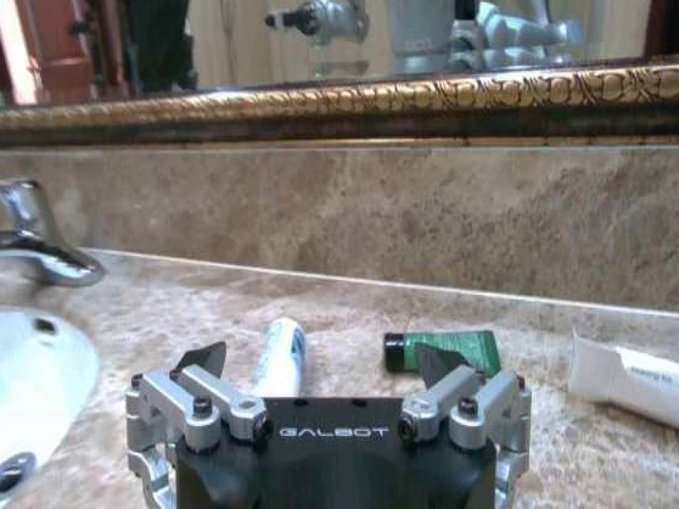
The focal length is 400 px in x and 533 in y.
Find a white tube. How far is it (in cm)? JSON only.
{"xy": [282, 353], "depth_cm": 33.6}
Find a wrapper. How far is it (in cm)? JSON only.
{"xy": [628, 379], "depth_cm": 28.0}
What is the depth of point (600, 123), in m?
0.358
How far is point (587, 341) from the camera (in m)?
0.289
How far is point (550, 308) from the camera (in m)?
0.404
